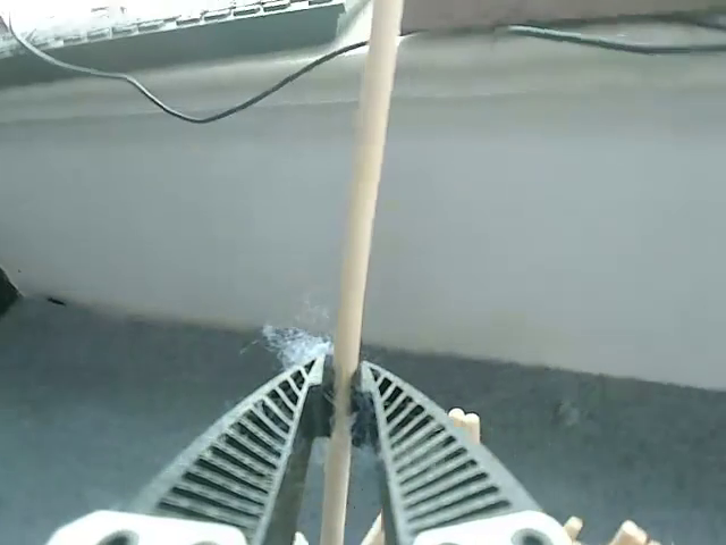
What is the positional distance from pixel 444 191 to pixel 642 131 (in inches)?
4.84

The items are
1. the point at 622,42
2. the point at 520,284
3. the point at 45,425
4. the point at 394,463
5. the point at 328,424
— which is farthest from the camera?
the point at 45,425

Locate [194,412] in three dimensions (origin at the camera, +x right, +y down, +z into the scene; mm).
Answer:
(-159, 122, 449)

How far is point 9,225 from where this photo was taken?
1.750 feet

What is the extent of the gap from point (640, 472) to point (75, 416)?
1.531ft

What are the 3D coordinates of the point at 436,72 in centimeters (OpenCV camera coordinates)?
(3.2, -10.7, 27.2)

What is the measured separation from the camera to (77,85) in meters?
0.344

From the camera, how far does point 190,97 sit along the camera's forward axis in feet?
1.032

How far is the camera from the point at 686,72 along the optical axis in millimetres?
241

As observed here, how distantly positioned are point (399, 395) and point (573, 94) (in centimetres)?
23.4

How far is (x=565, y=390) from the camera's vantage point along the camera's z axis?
40.9 cm

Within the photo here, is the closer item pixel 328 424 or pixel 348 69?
pixel 328 424

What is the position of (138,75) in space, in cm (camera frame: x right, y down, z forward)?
(-14.6, -12.1, 31.6)

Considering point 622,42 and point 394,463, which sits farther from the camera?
point 622,42

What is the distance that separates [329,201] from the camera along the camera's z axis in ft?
1.270

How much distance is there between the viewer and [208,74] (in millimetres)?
304

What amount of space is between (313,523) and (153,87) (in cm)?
30.4

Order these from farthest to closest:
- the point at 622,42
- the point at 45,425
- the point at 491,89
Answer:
the point at 45,425 > the point at 491,89 > the point at 622,42

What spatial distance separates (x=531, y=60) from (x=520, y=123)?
0.053 meters

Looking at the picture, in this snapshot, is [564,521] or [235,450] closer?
[235,450]

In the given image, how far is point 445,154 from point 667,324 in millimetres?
202

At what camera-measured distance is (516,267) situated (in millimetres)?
375

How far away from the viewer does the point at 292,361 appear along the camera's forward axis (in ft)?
1.570
